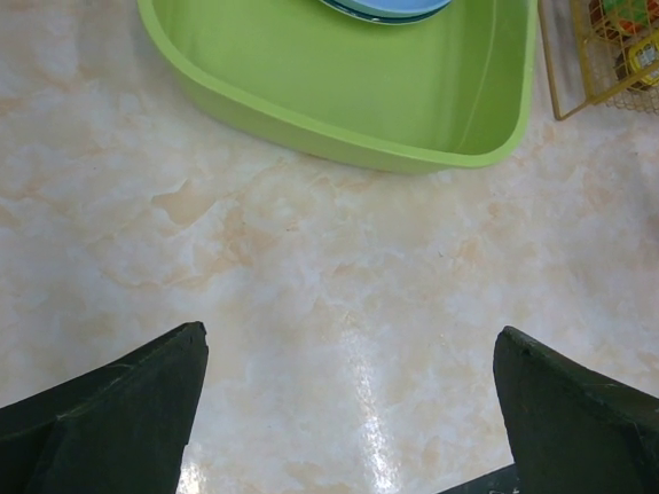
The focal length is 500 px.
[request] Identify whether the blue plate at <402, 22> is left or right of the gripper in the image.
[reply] right
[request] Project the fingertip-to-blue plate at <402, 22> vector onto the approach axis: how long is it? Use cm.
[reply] about 34.1 cm
